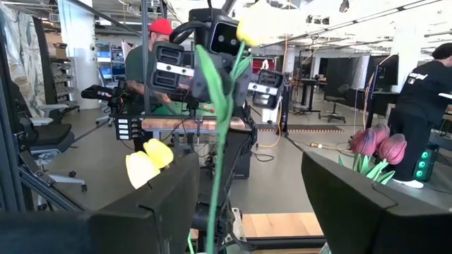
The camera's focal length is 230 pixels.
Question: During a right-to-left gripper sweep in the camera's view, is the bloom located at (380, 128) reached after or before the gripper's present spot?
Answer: before

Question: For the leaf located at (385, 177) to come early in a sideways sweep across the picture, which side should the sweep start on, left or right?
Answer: right

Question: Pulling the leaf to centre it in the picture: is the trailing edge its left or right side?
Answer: right

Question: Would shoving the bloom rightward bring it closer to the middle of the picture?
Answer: no

